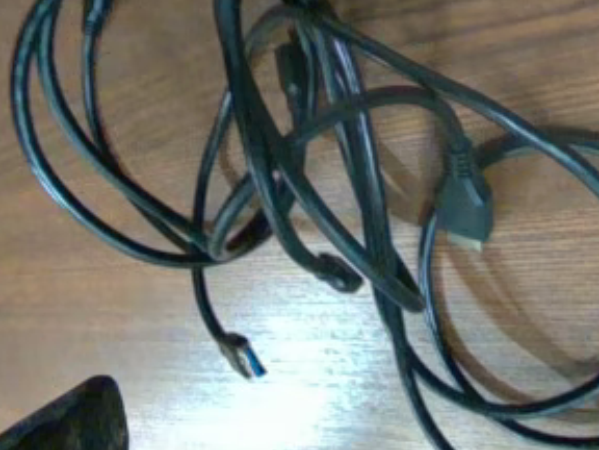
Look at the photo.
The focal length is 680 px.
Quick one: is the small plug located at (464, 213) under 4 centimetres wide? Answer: yes
